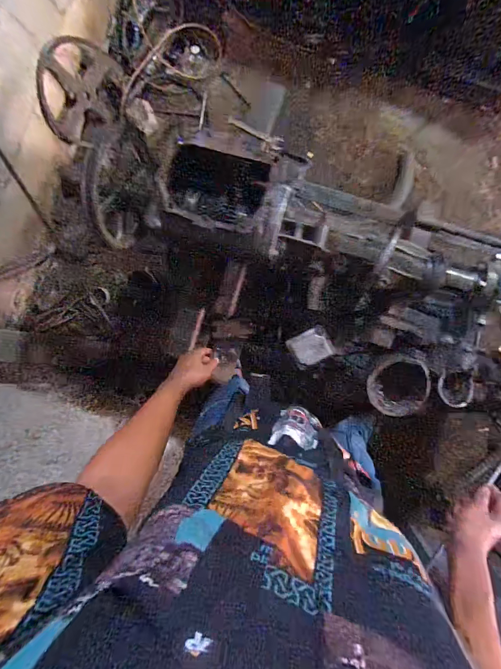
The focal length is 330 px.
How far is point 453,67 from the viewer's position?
48.54 inches

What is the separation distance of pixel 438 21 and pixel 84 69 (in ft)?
4.155

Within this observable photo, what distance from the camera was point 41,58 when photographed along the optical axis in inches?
42.90

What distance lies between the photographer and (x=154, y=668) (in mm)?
167

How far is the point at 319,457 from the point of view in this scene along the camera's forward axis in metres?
0.454

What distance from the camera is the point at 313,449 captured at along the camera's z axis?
1.521 ft

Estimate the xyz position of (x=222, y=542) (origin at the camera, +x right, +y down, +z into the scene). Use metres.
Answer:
(-0.020, 0.148, 0.237)

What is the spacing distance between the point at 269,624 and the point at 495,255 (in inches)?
26.99

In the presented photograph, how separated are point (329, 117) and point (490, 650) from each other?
63.03 inches

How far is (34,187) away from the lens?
1.223 metres

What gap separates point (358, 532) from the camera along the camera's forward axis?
0.306m

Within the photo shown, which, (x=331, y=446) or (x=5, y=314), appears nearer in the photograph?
(x=331, y=446)

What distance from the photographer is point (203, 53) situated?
4.371ft

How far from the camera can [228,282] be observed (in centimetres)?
72.9

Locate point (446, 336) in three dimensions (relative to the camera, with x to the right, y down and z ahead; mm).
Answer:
(377, 4, 640)

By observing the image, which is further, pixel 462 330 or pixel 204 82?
pixel 204 82

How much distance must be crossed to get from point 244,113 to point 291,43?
296 millimetres

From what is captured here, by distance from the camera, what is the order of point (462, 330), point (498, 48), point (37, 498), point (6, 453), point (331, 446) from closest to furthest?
point (37, 498) → point (331, 446) → point (462, 330) → point (6, 453) → point (498, 48)

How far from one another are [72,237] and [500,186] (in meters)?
1.758

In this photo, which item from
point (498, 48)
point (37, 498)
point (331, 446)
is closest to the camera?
point (37, 498)

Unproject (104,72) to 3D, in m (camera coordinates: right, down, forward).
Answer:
(-0.561, -1.002, 1.274)

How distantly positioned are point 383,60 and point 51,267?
5.051ft

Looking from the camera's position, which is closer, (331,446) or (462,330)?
(331,446)
